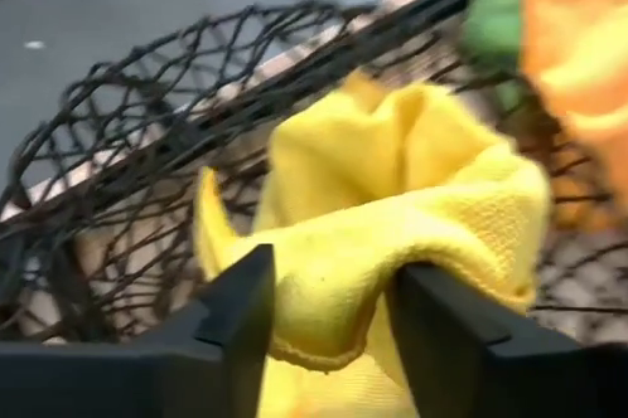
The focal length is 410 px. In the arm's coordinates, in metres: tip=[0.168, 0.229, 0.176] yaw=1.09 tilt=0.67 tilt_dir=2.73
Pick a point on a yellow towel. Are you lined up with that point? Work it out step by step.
Yellow towel: at (395, 234)
Going straight down, the gripper lands at: (334, 265)
Offset right in the picture ≈ 0.013 m
Offset up in the picture ≈ 0.003 m
Picture right, in the arm's axes = (cos(yaw), sin(yaw)) = (cos(1.09), sin(1.09)) = (0.462, 0.887)
Picture up, in the arm's axes = (-sin(yaw), cos(yaw)) = (-0.887, 0.462)
Move = offset right × picture right + offset up × picture up = 0.013 × (0.462, 0.887) + 0.003 × (-0.887, 0.462) = (0.003, 0.013) m
Goal = tip + move = (0.168, 0.229) + (0.003, 0.013) = (0.171, 0.242) m
Length of the move = √(0.003² + 0.013²) = 0.013 m
Lined up (within 0.02 m)? 0.013 < 0.02, so yes
